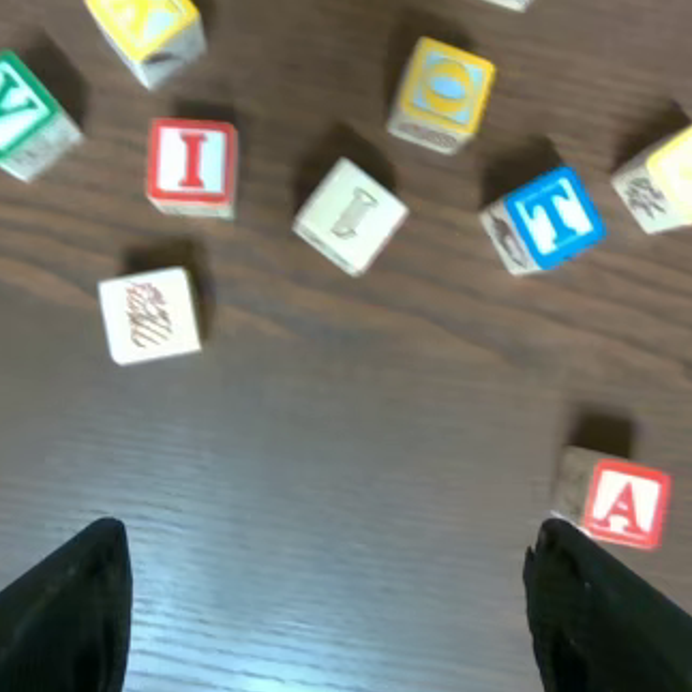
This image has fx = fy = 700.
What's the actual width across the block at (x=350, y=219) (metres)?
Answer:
The block at (x=350, y=219) is roughly 0.032 metres across.
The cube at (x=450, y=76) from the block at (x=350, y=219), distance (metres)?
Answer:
Measured in 3D, the distance from the cube at (x=450, y=76) to the block at (x=350, y=219) is 0.066 metres.
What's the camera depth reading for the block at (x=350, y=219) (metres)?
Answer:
The block at (x=350, y=219) appears at a camera distance of 0.253 metres.
